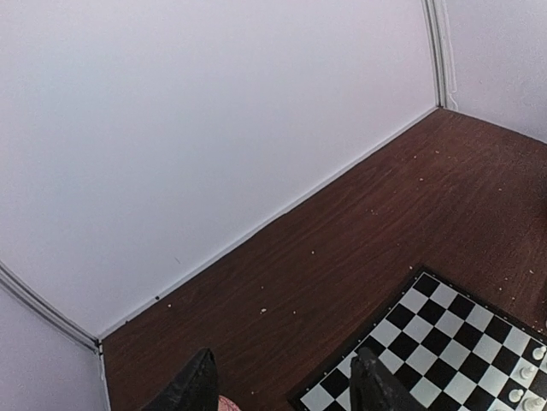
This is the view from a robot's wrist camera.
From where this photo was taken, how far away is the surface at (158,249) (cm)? around 54.4 cm
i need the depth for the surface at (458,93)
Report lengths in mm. around 723 mm
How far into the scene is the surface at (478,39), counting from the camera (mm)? around 551 mm
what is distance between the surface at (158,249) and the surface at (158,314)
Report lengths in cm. around 13.5 cm
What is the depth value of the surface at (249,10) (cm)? around 42.5 cm
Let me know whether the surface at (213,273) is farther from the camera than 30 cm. yes
